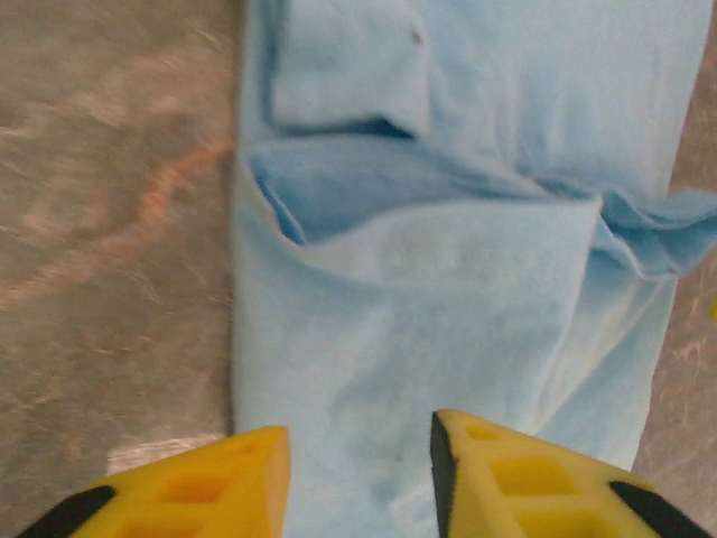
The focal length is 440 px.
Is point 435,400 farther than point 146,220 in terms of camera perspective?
Yes

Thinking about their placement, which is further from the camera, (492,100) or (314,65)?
(492,100)

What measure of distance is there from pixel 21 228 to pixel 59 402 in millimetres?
56

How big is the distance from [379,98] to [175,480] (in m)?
0.11

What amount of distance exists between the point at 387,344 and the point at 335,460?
0.174ft

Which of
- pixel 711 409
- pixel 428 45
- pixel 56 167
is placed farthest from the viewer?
pixel 711 409

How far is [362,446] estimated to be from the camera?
0.545ft

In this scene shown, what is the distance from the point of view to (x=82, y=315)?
0.13 meters

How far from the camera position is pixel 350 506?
0.18 meters

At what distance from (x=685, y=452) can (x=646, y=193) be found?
206 mm

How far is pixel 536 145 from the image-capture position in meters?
0.18

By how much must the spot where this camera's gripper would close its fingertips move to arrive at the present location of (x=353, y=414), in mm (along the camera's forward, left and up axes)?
(67, 1, -18)

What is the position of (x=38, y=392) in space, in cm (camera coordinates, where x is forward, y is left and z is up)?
(13.4, 9.7, -3.8)

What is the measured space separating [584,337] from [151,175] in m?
0.18

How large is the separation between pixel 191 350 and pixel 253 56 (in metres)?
0.10

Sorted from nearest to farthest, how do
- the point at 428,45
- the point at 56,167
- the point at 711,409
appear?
the point at 56,167 → the point at 428,45 → the point at 711,409

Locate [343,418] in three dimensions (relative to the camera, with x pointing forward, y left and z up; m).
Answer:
(0.161, 0.004, -0.054)

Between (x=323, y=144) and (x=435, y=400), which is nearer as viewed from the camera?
(x=323, y=144)

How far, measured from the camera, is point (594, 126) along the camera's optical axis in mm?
192

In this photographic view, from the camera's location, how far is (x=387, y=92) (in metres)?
0.13

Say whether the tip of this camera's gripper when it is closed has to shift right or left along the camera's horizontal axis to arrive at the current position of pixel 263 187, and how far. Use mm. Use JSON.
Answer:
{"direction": "left", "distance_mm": 28}

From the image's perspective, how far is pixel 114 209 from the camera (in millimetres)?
130

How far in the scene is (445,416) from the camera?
0.09 meters

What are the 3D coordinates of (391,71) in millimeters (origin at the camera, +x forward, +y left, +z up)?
(131, -12, 60)

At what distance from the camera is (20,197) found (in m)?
0.12

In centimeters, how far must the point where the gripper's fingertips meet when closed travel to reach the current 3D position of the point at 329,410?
6.8

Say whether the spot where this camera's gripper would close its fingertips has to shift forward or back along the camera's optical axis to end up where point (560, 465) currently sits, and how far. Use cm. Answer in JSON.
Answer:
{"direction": "back", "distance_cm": 2.6}
